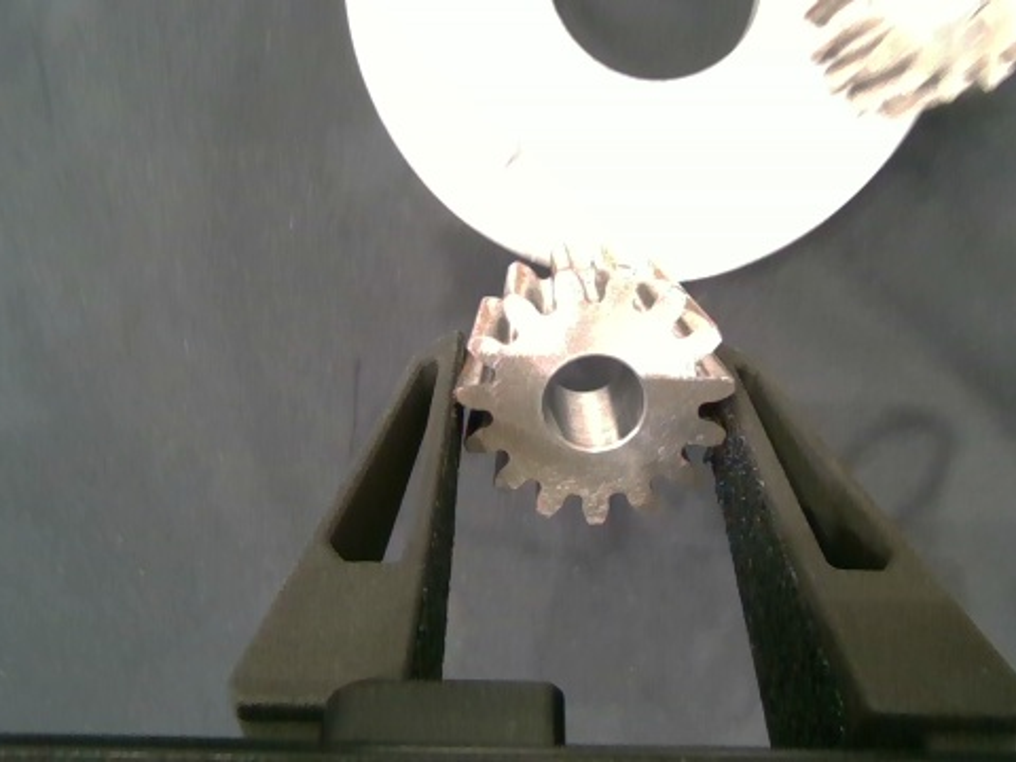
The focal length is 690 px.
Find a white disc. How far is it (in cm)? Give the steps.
Pixel: (682, 170)
Edge pixels: (394, 139), (898, 139)
Apparent size = 898 - 394 = 504 px
Real size ≈ 11.9 cm
Depth = focal length × real size / apparent size = 690 × 11.9 / 504 = 16.3 cm
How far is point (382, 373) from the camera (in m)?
0.178
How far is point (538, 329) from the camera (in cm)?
10.0
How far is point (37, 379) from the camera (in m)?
0.175
